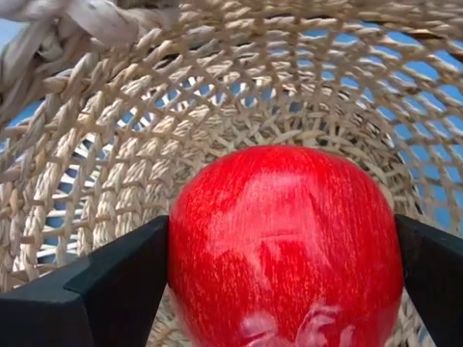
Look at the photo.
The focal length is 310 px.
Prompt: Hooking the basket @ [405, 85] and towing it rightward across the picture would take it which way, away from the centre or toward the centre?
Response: away from the centre

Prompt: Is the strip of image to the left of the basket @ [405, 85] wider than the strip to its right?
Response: yes

